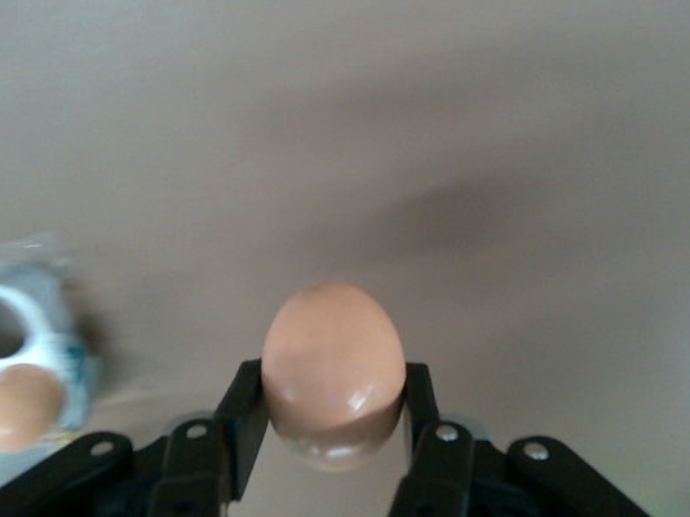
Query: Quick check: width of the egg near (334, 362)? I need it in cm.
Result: 4.2 centimeters
